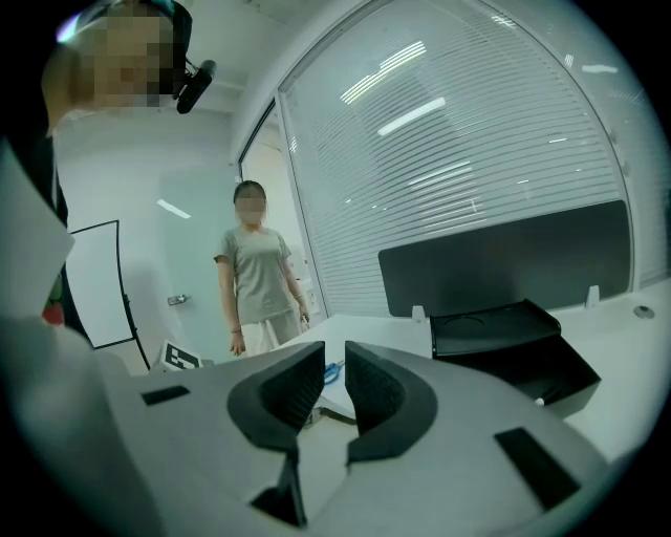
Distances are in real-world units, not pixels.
Please determine how far apart point (225, 215) and point (404, 234) are.
approximately 159 cm

Between point (204, 323) and point (404, 234), what's closest to the camera?
point (404, 234)

i need the depth for point (261, 291)
approximately 74 cm

How far away from the viewer does point (368, 124) sit?
approximately 47 cm

Looking at this photo, what's the depth of point (213, 340)?
approximately 116 cm

depth from camera for point (363, 130)
approximately 49 cm

